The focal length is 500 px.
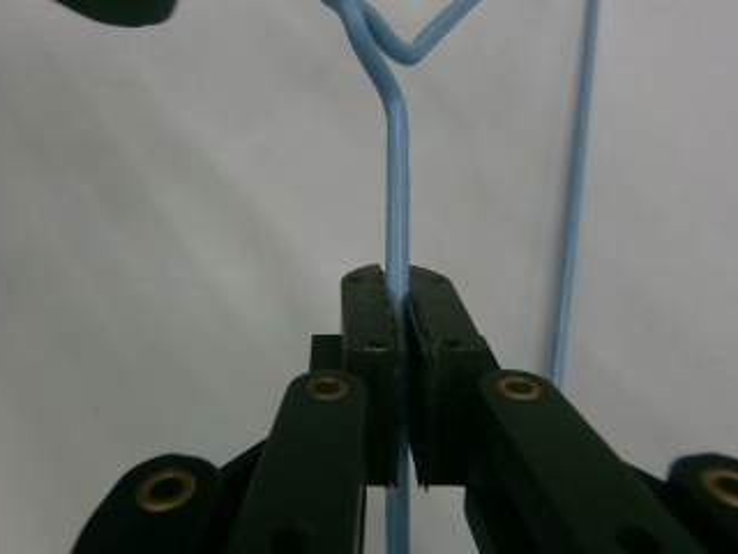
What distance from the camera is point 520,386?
0.070m

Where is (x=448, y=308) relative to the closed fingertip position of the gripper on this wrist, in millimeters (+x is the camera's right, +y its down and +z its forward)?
(9, -1, -27)

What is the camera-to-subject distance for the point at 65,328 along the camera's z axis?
156mm

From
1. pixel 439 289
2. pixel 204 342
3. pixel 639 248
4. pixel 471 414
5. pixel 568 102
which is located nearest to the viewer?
pixel 471 414

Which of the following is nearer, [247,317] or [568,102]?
[247,317]

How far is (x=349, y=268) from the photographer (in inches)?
6.64

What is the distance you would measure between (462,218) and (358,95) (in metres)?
0.065

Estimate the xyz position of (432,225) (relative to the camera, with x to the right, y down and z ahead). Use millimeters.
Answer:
(22, -18, 177)

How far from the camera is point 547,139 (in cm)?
19.3

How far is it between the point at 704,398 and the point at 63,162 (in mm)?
231

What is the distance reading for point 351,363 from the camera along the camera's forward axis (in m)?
0.074

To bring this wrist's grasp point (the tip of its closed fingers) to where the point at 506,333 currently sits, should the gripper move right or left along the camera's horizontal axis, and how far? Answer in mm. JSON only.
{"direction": "right", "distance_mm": 40}

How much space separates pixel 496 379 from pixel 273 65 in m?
0.173

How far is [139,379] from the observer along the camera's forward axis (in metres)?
0.151

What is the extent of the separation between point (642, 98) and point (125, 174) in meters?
0.201

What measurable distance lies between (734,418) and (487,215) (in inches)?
3.84

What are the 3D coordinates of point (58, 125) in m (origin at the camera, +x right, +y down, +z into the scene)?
(-0.118, -0.058, 0.185)

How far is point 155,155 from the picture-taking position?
18.2 cm

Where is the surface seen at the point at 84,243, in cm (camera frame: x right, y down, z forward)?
(-9.8, -1.1, 16.7)

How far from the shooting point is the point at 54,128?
0.184 metres

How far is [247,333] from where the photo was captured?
0.159 meters

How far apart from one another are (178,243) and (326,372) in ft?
0.381

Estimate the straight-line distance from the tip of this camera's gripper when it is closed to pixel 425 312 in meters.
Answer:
0.029

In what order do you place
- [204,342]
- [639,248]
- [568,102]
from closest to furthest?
[204,342], [639,248], [568,102]

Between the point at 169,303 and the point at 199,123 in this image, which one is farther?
the point at 199,123

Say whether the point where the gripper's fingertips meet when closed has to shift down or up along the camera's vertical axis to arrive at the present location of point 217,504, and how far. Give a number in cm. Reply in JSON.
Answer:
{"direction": "down", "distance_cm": 1.8}

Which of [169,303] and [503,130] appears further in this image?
[503,130]
